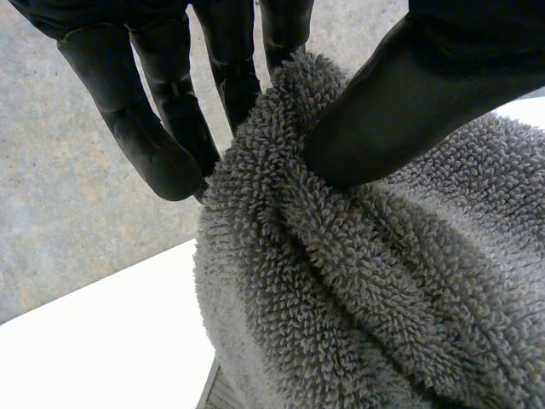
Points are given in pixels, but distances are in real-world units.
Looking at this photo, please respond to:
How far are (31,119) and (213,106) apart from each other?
288 mm

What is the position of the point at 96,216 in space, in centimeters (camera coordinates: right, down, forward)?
(-30.7, 1.6, 57.7)

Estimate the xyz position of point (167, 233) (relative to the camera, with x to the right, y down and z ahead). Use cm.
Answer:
(-19.8, 4.8, 62.3)

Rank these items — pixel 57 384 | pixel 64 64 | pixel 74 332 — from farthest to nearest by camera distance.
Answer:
pixel 64 64 → pixel 74 332 → pixel 57 384

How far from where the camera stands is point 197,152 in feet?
0.476

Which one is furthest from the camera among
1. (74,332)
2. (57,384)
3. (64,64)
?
(64,64)

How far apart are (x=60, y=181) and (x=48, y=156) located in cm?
4.4

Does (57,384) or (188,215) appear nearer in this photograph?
(57,384)

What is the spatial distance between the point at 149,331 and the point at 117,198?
0.963ft

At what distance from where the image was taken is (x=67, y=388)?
1.078ft

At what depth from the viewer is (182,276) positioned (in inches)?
19.08

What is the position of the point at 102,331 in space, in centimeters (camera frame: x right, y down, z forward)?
(-21.1, 15.4, 41.1)

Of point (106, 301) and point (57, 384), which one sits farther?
point (106, 301)

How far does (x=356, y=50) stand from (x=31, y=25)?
1.865 ft

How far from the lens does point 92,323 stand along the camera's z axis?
0.443m

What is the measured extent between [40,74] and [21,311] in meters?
0.391

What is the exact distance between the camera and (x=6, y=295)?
551 mm

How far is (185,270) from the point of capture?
1.645ft

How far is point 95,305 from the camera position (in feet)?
1.618

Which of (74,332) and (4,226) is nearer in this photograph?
(74,332)

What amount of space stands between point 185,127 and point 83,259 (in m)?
0.544

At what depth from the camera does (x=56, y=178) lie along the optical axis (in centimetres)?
54.6

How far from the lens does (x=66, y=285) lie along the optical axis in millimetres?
579
